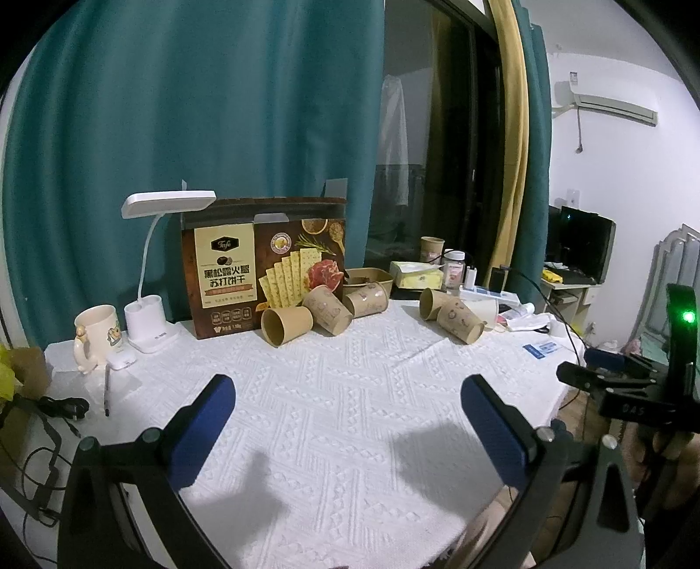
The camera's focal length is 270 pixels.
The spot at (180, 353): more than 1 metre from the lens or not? no
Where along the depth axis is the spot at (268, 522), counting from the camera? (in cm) 18.3 centimetres
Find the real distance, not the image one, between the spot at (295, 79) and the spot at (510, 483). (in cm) 73.0 centimetres
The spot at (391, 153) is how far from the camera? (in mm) 1414 millimetres
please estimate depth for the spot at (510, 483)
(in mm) 60 millimetres
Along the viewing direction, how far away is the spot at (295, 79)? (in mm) 470 millimetres
